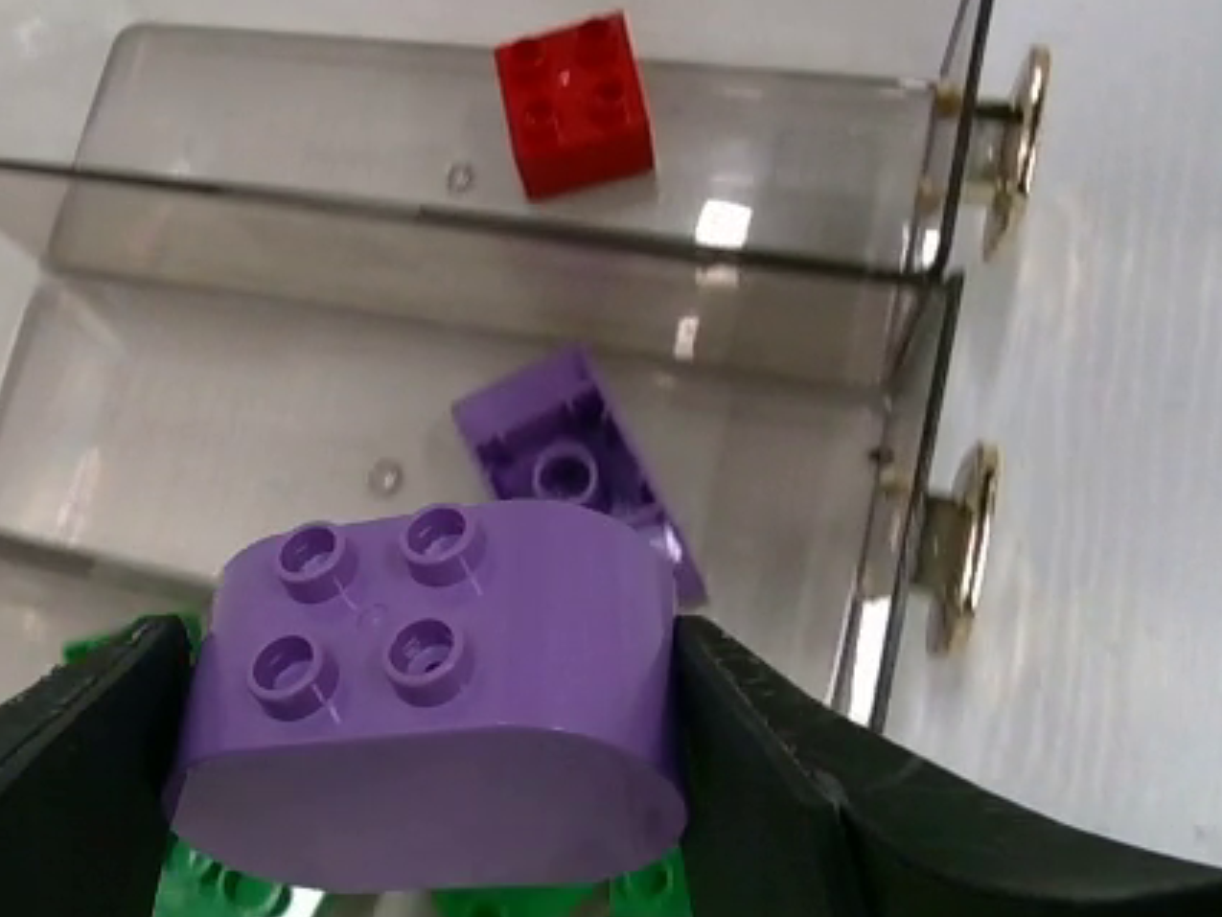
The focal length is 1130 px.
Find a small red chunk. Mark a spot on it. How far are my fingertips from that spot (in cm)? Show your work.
Where the fingertips would meet: at (418, 641), depth ≈ 14.9 cm
Small red chunk: at (573, 93), depth ≈ 25.6 cm
Forward = object depth − fingertip depth = 25.6 − 14.9 = 10.7 cm
Right of the fingertips ≈ 3.1 cm
Down from the fingertips ≈ -11.3 cm
Total distance = √(forward² + right² + down²) = √(10.7² + 3.1² + (-11.3)²) = 15.9 cm
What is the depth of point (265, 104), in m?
0.300
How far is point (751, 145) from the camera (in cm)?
26.5
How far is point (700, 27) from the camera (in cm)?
27.5
